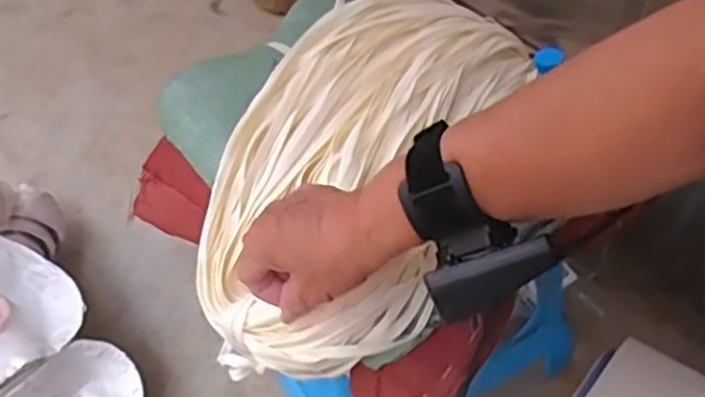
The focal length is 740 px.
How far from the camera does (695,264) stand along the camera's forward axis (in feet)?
2.911

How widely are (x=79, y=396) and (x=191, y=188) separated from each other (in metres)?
0.291

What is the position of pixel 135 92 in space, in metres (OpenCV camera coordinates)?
(-0.328, -0.160, 1.112)

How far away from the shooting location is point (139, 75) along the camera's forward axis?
112.4 cm

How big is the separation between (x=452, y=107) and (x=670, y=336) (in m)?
0.477

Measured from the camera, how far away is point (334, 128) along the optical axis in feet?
1.858

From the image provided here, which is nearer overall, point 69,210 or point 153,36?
point 69,210

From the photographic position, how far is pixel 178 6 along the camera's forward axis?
1243 millimetres

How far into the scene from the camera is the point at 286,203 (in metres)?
0.447

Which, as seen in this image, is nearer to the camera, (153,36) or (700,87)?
(700,87)

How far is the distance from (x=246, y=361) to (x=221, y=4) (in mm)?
873

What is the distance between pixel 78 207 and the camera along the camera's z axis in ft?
3.295

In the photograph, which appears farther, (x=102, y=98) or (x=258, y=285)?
(x=102, y=98)

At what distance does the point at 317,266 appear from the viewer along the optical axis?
0.412 metres

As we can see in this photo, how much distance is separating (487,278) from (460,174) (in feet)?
0.209

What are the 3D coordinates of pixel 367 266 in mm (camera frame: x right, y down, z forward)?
(8, 37, 407)

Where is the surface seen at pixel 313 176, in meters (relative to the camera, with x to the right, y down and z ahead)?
(-0.028, -0.016, 0.531)

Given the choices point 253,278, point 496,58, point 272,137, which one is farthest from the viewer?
point 496,58

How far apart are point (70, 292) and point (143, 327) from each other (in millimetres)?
137

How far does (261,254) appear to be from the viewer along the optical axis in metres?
0.430

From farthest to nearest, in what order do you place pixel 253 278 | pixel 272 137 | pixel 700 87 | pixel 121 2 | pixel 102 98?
pixel 121 2 → pixel 102 98 → pixel 272 137 → pixel 253 278 → pixel 700 87

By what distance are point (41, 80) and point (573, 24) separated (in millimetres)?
840

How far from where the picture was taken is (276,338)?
1.613 ft
